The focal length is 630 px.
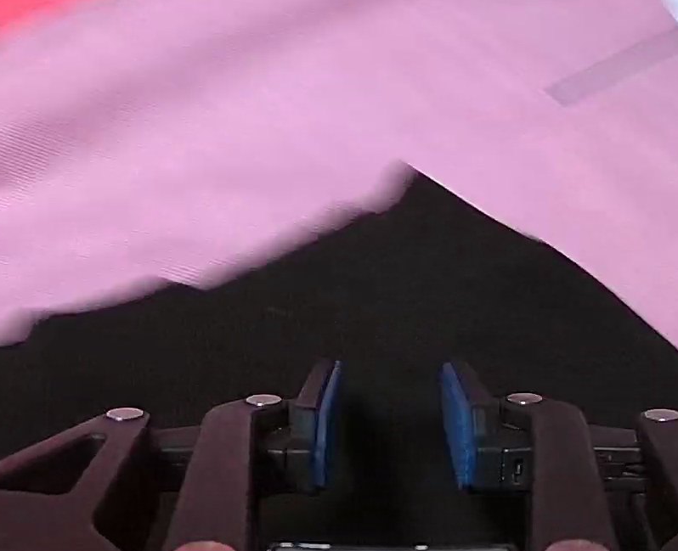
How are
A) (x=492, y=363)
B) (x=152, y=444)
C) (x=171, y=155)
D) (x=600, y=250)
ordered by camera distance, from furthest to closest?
1. (x=171, y=155)
2. (x=600, y=250)
3. (x=492, y=363)
4. (x=152, y=444)

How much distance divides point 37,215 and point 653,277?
0.251 metres

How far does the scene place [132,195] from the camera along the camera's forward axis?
258 millimetres

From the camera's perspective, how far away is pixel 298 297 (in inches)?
8.61

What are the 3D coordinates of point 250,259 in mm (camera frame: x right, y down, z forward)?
(-33, -6, 233)

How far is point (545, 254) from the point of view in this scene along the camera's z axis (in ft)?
0.704

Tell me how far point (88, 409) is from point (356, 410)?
0.278 feet

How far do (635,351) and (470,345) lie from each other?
0.055 meters

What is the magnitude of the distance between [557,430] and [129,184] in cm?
22.3

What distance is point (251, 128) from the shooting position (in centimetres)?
27.7

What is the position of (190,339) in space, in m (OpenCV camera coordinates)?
(-0.050, 0.022, 0.210)

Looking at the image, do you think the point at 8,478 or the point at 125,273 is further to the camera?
the point at 125,273

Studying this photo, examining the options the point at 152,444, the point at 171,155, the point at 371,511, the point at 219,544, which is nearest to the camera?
the point at 219,544

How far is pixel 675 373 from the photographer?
0.184 meters

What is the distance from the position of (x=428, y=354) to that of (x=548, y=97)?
14.8cm

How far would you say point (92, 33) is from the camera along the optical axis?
31.0 centimetres

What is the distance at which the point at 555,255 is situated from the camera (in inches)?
8.43

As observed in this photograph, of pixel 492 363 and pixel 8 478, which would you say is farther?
pixel 492 363

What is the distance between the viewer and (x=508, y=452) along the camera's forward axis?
94 mm

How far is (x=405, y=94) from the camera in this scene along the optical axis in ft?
0.924

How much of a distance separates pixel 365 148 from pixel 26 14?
22.3 centimetres

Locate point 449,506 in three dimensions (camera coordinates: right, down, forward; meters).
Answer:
(0.026, 0.057, 0.146)

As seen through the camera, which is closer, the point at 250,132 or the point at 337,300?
the point at 337,300
